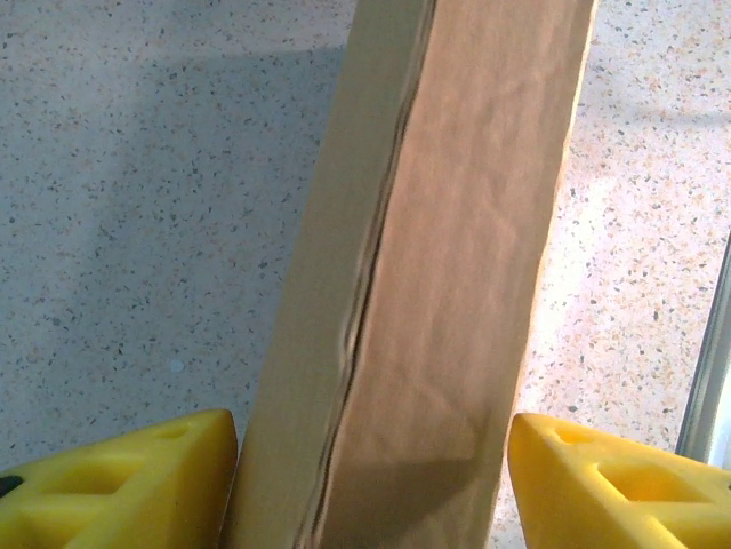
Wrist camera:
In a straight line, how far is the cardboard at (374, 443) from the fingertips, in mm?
14 millimetres
